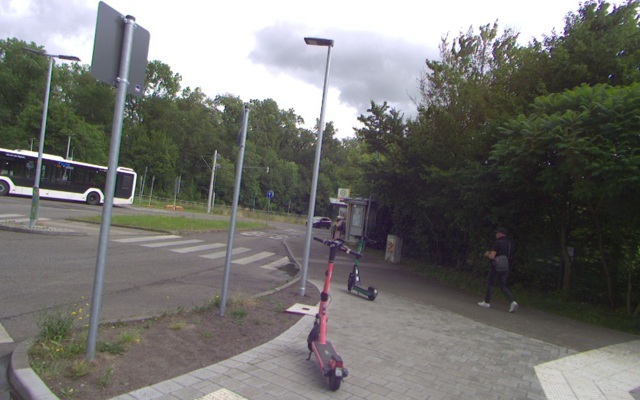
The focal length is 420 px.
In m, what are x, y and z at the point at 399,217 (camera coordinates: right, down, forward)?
(3.92, 0.88, 21.26)

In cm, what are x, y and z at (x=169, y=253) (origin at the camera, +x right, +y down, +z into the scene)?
(-460, 156, 1269)

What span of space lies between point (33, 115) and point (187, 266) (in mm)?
49669

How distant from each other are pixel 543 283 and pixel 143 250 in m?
12.5

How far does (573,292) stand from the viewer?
11.8m

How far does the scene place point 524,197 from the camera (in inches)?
470

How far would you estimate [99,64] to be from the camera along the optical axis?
3379 mm

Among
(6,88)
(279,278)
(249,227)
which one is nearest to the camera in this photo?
(279,278)

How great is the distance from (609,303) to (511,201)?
12.8 ft

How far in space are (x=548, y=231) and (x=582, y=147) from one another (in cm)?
483

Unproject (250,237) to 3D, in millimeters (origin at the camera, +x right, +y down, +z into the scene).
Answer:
(-3714, 1929, 22293)

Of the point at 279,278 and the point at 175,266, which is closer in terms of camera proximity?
the point at 175,266

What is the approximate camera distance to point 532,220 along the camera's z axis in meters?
13.0

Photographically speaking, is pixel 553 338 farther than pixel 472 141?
No

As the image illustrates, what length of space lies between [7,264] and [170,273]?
120 inches

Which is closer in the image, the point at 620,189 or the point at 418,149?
the point at 620,189

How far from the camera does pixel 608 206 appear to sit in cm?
1058

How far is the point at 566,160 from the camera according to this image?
9251mm

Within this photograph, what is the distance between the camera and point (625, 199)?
9.96m

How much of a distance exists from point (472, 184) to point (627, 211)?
446cm

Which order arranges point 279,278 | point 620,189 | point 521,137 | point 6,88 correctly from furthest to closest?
point 6,88 > point 279,278 > point 521,137 > point 620,189

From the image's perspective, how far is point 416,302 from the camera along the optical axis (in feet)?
31.4

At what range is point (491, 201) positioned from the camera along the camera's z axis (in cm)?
1304
